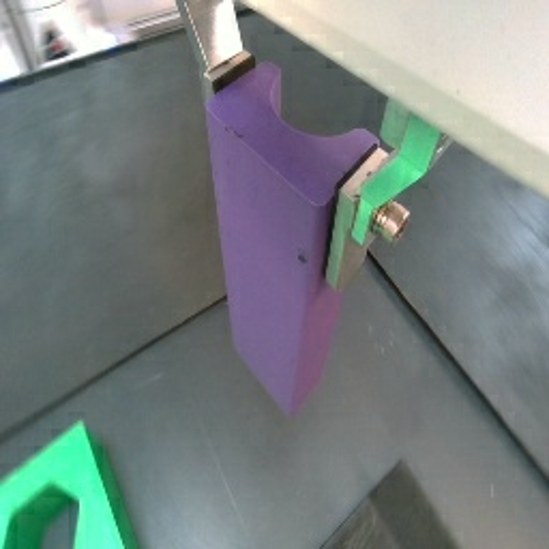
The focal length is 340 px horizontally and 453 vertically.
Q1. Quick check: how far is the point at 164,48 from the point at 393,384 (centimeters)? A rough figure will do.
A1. It's about 35 centimeters.

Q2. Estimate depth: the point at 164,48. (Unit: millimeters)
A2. About 328 millimeters from the camera.

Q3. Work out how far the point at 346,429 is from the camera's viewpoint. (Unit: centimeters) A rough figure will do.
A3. That's 32 centimeters.

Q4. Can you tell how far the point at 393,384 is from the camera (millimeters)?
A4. The camera is 348 millimeters from the point at 393,384.

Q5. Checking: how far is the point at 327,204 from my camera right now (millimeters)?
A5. It's 108 millimeters away.

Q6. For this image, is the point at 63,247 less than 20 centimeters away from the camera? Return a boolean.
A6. false

